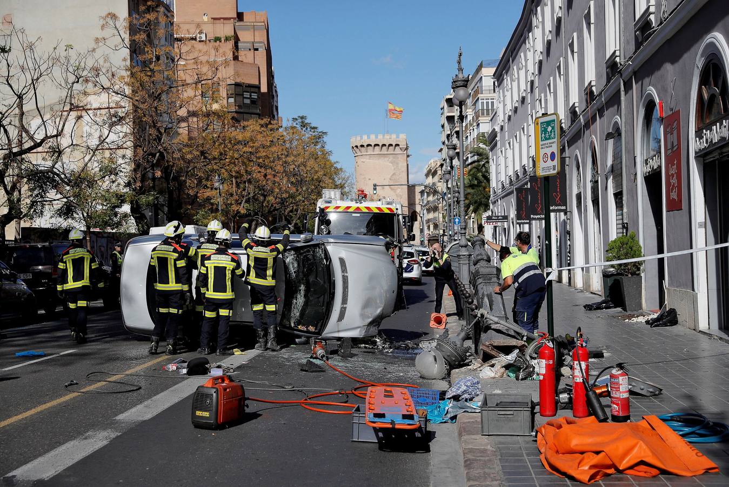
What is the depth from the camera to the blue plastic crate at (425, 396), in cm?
739.1
